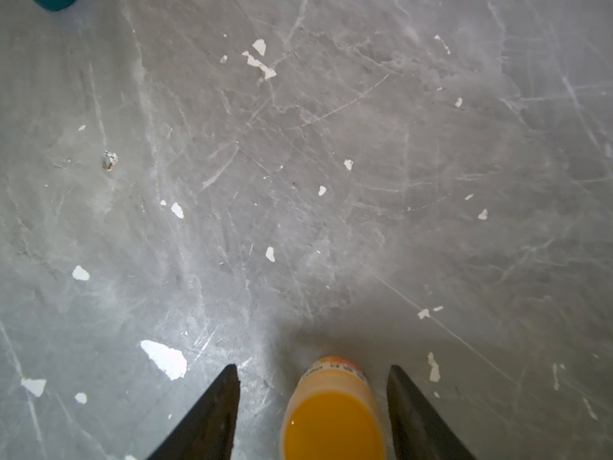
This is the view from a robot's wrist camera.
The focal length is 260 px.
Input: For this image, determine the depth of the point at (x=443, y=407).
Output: 10.8 centimetres
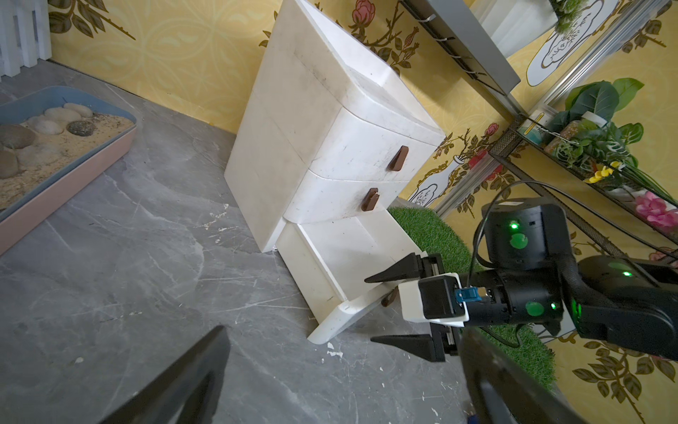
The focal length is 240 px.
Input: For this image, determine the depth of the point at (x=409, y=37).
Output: 54.1 centimetres
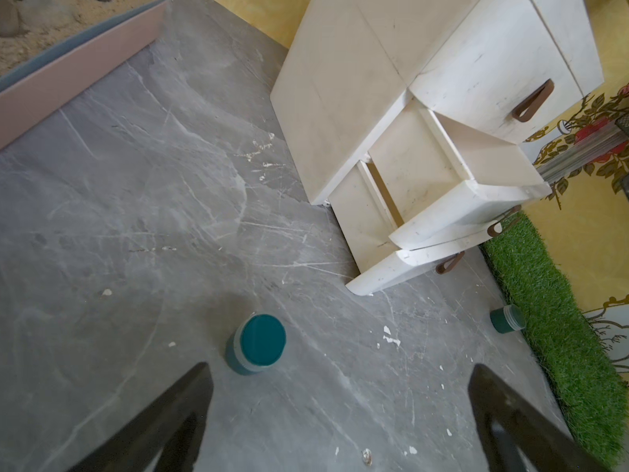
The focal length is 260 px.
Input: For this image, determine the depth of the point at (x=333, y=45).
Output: 24.8 centimetres
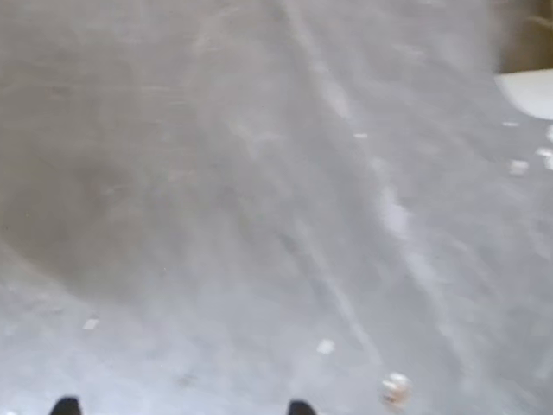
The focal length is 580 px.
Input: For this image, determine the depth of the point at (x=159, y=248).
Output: 16.8 centimetres
